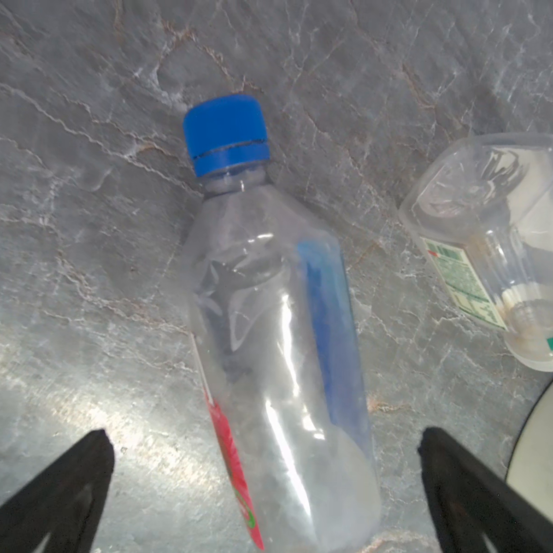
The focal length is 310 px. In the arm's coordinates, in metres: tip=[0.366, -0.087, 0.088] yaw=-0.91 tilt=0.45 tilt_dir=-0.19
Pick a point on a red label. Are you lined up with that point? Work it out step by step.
Red label: pixel (221, 423)
Where the gripper would land: (237, 415)
Error right in the picture ~ -0.004 m
Error up in the picture ~ -0.007 m
Picture right, in the arm's axes = (cos(yaw), sin(yaw)) = (cos(-0.91), sin(-0.91)) = (0.614, -0.790)
Picture up, in the arm's axes = (-sin(yaw), cos(yaw)) = (0.790, 0.614)
Move = error right * picture right + error up * picture up = -0.004 * (0.614, -0.790) + (-0.007) * (0.790, 0.614) = (-0.008, -0.001) m
New position = tip + move = (0.366, -0.087) + (-0.008, -0.001) = (0.358, -0.088) m
Length of the move = sqrt((-0.008)**2 + (-0.001)**2) = 0.008 m
Lined up (within 0.02 m)? 0.008 < 0.02, so yes
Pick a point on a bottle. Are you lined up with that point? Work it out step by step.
Bottle: pixel (267, 291)
Where the gripper would land: (237, 415)
Error right in the picture ~ 0.010 m
Error up in the picture ~ 0.043 m
Picture right, in the arm's axes = (cos(yaw), sin(yaw)) = (cos(-0.91), sin(-0.91)) = (0.614, -0.790)
Picture up, in the arm's axes = (-sin(yaw), cos(yaw)) = (0.790, 0.614)
Move = error right * picture right + error up * picture up = 0.010 * (0.614, -0.790) + 0.043 * (0.790, 0.614) = (0.040, 0.019) m
New position = tip + move = (0.366, -0.087) + (0.040, 0.019) = (0.406, -0.068) m
Length of the move = sqrt(0.040**2 + 0.019**2) = 0.044 m
Lined up (within 0.02 m)? 0.044 >= 0.02, so no
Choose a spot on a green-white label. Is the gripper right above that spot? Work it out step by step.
Green-white label: pixel (451, 261)
Where the gripper would land: (237, 415)
Error right in the picture ~ 0.121 m
Error up in the picture ~ 0.044 m
Picture right, in the arm's axes = (cos(yaw), sin(yaw)) = (cos(-0.91), sin(-0.91)) = (0.614, -0.790)
Picture up, in the arm's axes = (-sin(yaw), cos(yaw)) = (0.790, 0.614)
Move = error right * picture right + error up * picture up = 0.121 * (0.614, -0.790) + 0.044 * (0.790, 0.614) = (0.109, -0.069) m
New position = tip + move = (0.366, -0.087) + (0.109, -0.069) = (0.475, -0.156) m
Length of the move = sqrt(0.109**2 + (-0.069)**2) = 0.129 m
Lined up (within 0.02 m)? 0.129 >= 0.02, so no
